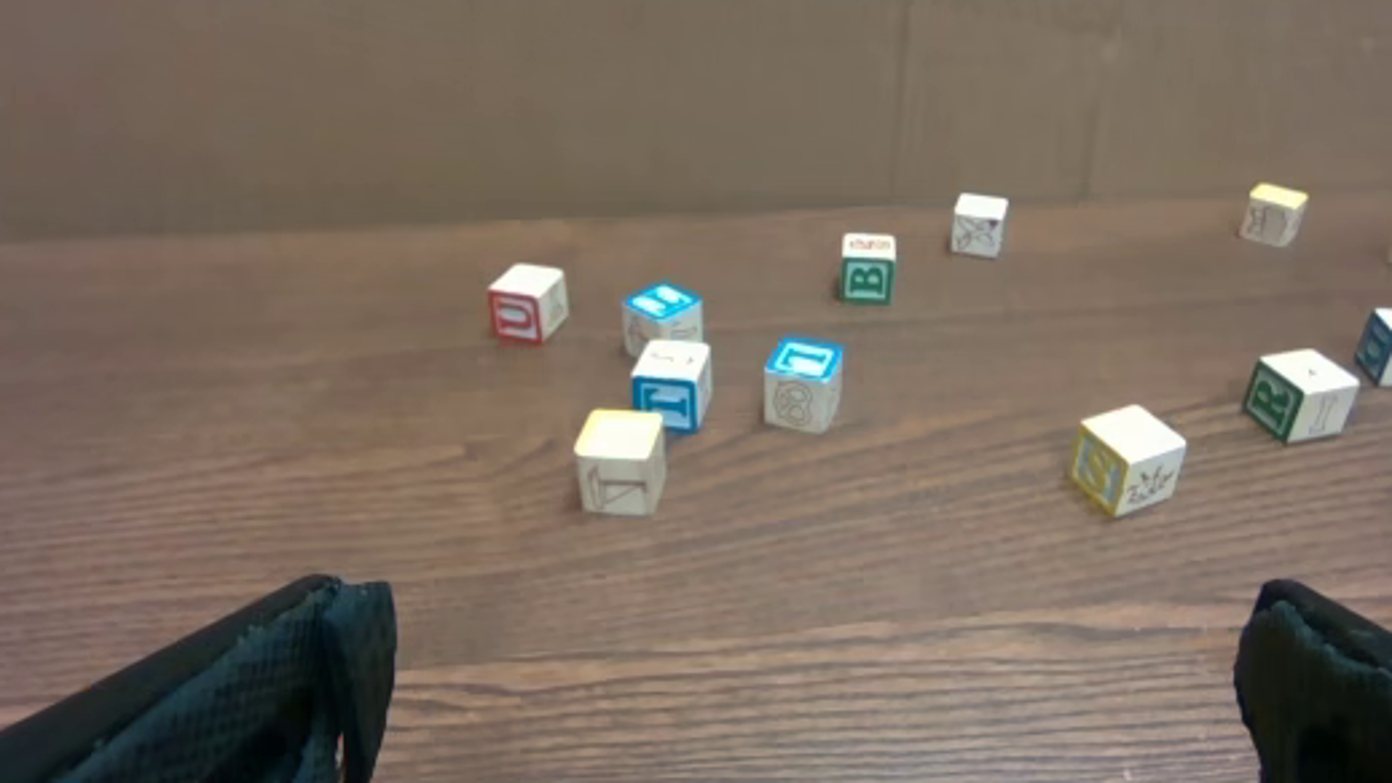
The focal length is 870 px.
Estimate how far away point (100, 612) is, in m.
0.306
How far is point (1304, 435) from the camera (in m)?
0.396
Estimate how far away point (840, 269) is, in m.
0.504
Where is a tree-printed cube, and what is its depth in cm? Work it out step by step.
Location: (1299, 398)
Opposite edges: (1283, 441), (1316, 353)
Apparent size = √((1316 - 1283)² + (441 - 353)²) = 94 px
Actual size ≈ 4.4 cm
Distance = focal length × actual size / apparent size = 870 × 4.4 / 94 = 40.7 cm
